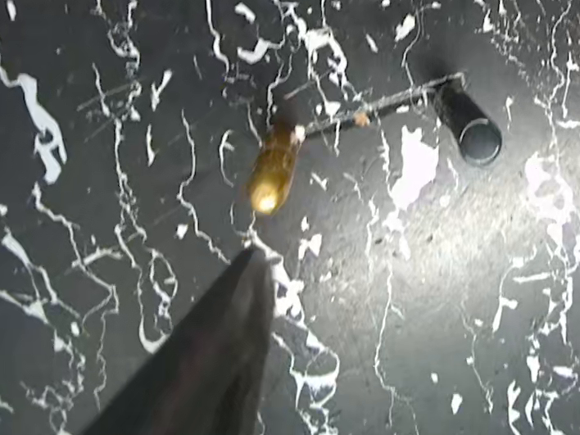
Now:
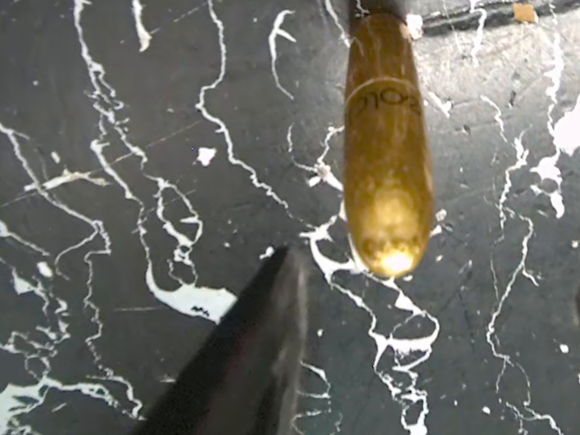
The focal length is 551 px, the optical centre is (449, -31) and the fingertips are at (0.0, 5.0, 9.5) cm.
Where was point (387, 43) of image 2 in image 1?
[280, 140]
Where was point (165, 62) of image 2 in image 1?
[162, 170]
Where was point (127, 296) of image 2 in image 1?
[125, 349]
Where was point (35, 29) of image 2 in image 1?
[93, 157]
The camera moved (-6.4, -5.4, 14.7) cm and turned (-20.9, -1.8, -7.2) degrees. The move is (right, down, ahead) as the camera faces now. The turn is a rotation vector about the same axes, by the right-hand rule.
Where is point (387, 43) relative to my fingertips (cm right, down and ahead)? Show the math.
Same point in image 1: (280, 140)
Lens distortion: small, but non-square pixels can throw off triangulation
Estimated depth ≈ 14.5 cm
Right of the camera ≈ -1.6 cm
Down from the camera ≈ 1.8 cm
Offset = (right, down, depth) - fingertips = (-1.6, 1.8, 14.5) - (0.0, 5.0, 9.5) = (-1.6, -3.2, 5.0) cm
Would the fingertips close on that exact spot? no
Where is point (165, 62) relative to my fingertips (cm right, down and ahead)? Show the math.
Same point in image 1: (162, 170)
Lens distortion: small, but non-square pixels can throw off triangulation
Estimated depth ≈ 15.6 cm
Right of the camera = (x - centre x) × depth / focal length = (165 - 449) × 15.6 / 551 = -8.0 cm
Down from the camera = (y - centre y) × depth / focal length = (62 - (-31)) × 15.6 / 551 = 2.6 cm
Offset = (right, down, depth) - fingertips = (-8.0, 2.6, 15.6) - (0.0, 5.0, 9.5) = (-8.0, -2.4, 6.1) cm
Would the fingertips close on that exact spot? no
